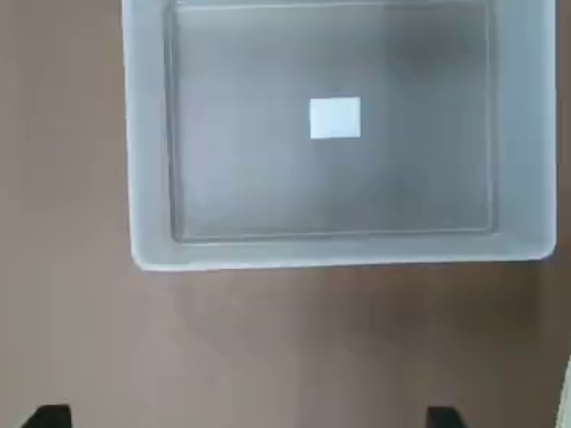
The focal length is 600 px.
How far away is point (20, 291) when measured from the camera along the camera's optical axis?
1.824ft

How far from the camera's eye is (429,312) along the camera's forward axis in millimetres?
558

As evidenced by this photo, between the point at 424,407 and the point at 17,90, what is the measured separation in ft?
1.57

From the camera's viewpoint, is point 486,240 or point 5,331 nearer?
point 486,240

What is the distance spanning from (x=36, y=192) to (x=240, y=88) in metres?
0.21

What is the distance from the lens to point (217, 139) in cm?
55.4

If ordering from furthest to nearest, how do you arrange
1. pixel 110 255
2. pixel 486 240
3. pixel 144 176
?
pixel 110 255
pixel 486 240
pixel 144 176

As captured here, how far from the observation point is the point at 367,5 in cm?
54.8

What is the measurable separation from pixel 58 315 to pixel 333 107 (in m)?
0.32

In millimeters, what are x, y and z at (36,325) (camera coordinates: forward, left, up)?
(557, 233, -104)

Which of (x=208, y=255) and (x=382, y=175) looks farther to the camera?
(x=382, y=175)

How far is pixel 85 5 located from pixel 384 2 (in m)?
0.27

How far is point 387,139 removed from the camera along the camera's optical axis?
1.818 ft

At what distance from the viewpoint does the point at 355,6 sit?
0.55 meters

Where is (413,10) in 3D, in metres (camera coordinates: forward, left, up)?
(0.548, -0.117, 0.186)

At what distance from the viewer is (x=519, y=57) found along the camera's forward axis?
0.50 m

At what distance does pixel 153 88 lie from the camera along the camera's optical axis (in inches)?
20.03

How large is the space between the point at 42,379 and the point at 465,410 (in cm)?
39.8

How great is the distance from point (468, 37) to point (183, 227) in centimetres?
31.4

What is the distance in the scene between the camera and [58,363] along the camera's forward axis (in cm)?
55.9

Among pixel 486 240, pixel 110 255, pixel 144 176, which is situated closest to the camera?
pixel 144 176

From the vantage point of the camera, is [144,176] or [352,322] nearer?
[144,176]

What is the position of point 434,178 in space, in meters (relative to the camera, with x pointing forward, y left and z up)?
(0.556, -0.137, 0.033)
